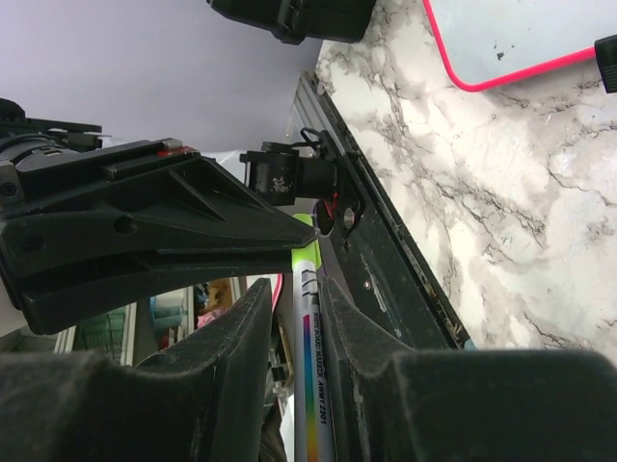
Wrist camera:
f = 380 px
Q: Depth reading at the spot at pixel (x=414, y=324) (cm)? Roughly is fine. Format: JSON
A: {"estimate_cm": 41}
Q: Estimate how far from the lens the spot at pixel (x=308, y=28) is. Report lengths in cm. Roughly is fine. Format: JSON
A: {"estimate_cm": 48}
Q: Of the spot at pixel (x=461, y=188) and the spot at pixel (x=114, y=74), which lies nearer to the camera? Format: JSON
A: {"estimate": "spot at pixel (x=461, y=188)"}
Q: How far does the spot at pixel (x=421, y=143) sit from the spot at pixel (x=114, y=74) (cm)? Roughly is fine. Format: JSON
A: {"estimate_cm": 58}
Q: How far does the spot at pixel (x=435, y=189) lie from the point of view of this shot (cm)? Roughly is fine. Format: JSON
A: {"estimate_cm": 38}
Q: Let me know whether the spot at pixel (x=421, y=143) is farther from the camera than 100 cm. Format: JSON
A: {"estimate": false}
